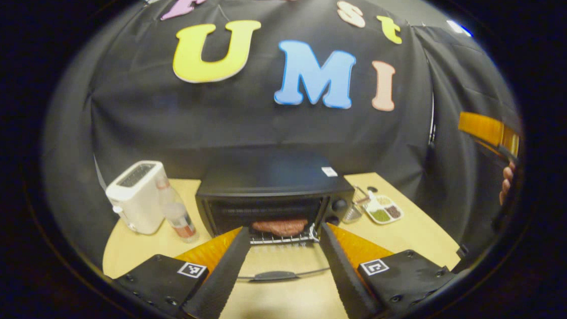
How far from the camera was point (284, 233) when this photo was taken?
1.077 feet

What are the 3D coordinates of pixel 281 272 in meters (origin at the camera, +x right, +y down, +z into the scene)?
(-0.004, 0.291, 0.282)

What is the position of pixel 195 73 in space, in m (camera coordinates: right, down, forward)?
(-0.312, -0.343, 0.433)

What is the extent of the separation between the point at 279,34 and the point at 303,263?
2.773ft

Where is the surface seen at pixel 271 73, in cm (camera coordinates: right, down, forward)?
(-4.4, -35.5, 51.3)

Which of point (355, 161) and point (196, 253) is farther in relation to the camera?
point (355, 161)

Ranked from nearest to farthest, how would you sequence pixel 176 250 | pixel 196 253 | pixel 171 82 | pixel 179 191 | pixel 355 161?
pixel 196 253, pixel 176 250, pixel 171 82, pixel 179 191, pixel 355 161

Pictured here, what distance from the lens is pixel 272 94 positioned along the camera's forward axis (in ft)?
1.792

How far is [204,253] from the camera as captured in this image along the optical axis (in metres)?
0.085

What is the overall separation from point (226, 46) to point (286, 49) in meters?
0.229

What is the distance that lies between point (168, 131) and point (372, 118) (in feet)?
2.975

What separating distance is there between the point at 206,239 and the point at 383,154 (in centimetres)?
93.4

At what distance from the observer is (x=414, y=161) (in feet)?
2.411

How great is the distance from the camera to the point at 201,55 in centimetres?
41.5

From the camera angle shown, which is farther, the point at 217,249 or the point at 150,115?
the point at 150,115

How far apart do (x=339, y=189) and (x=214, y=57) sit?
62.6cm

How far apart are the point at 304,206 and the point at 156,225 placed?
440 millimetres

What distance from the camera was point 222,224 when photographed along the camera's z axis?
1.097 feet

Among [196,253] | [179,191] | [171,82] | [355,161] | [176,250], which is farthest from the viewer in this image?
[355,161]

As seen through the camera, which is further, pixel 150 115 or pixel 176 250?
pixel 150 115

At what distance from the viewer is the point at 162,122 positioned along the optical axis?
0.481 meters

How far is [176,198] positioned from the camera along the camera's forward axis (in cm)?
29.2

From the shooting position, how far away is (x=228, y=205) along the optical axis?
1.059 feet
